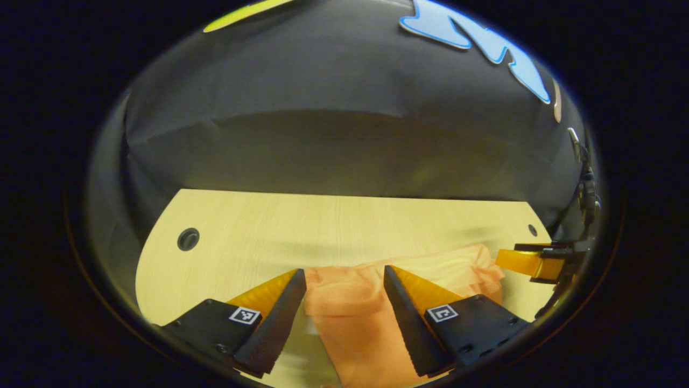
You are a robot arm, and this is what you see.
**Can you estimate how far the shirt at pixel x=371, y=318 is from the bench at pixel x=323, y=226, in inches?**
7.8 in

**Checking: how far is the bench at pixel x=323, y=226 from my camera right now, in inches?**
12.3 in

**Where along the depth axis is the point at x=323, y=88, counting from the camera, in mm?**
206 mm

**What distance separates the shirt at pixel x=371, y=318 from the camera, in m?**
0.174 m

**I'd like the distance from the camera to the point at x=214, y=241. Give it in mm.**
255 mm

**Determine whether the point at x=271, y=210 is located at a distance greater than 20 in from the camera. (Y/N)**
N

